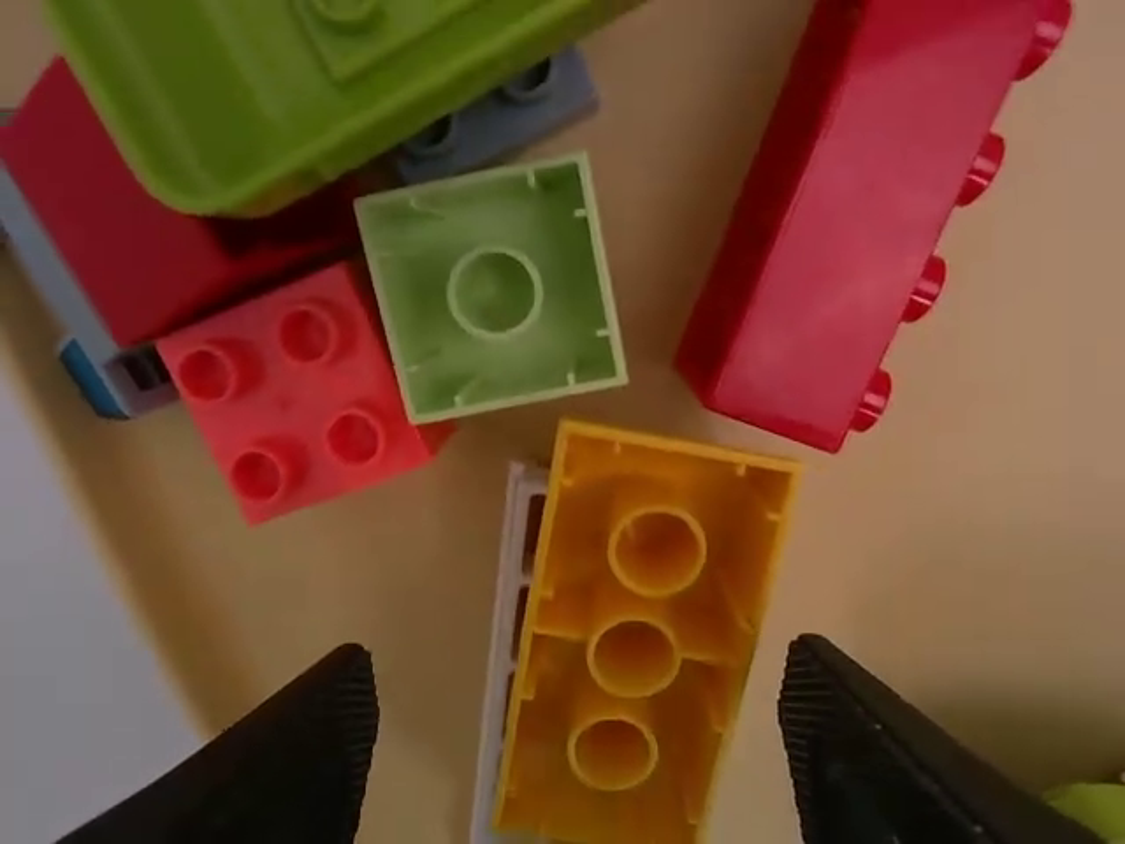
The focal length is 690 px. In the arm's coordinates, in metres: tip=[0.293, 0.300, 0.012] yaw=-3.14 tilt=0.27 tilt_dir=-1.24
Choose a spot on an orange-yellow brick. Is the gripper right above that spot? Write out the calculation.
Orange-yellow brick: at (633, 660)
Where the gripper would land: (583, 661)
Error right in the image ≈ 0.007 m
Error up in the image ≈ -0.001 m
Image right, in the arm's axes = (cos(yaw), sin(yaw)) = (cos(-3.14), sin(-3.14)) = (-1.000, -0.002)
Image up, in the arm's axes = (-sin(yaw), cos(yaw)) = (0.002, -1.000)
Move = error right · image right + error up · image up = 0.007 · (-1.000, -0.002) + (-0.001) · (0.002, -1.000) = (-0.007, 0.001) m
New position = tip + move = (0.293, 0.300) + (-0.007, 0.001) = (0.286, 0.301) m
Length of the move = √((-0.007)² + 0.001²) = 0.007 m
Lined up (within 0.02 m)? 0.007 < 0.02, so yes
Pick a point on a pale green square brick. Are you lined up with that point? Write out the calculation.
Pale green square brick: at (494, 287)
Where the gripper would land: (583, 661)
Error right in the image ≈ -0.014 m
Error up in the image ≈ 0.053 m
Image right, in the arm's axes = (cos(yaw), sin(yaw)) = (cos(-3.14), sin(-3.14)) = (-1.000, -0.002)
Image up, in the arm's axes = (-sin(yaw), cos(yaw)) = (0.002, -1.000)
Move = error right · image right + error up · image up = -0.014 · (-1.000, -0.002) + 0.053 · (0.002, -1.000) = (0.014, -0.053) m
New position = tip + move = (0.293, 0.300) + (0.014, -0.053) = (0.307, 0.247) m
Length of the move = √(0.014² + (-0.053)²) = 0.055 m
Lined up (within 0.02 m)? 0.055 ≥ 0.02, so no
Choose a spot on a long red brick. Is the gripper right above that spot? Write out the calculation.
Long red brick: at (844, 211)
Where the gripper would land: (583, 661)
Error right in the image ≈ 0.032 m
Error up in the image ≈ 0.062 m
Image right, in the arm's axes = (cos(yaw), sin(yaw)) = (cos(-3.14), sin(-3.14)) = (-1.000, -0.002)
Image up, in the arm's axes = (-sin(yaw), cos(yaw)) = (0.002, -1.000)
Move = error right · image right + error up · image up = 0.032 · (-1.000, -0.002) + 0.062 · (0.002, -1.000) = (-0.032, -0.062) m
New position = tip + move = (0.293, 0.300) + (-0.032, -0.062) = (0.261, 0.238) m
Length of the move = √((-0.032)² + (-0.062)²) = 0.070 m
Lined up (within 0.02 m)? 0.070 ≥ 0.02, so no
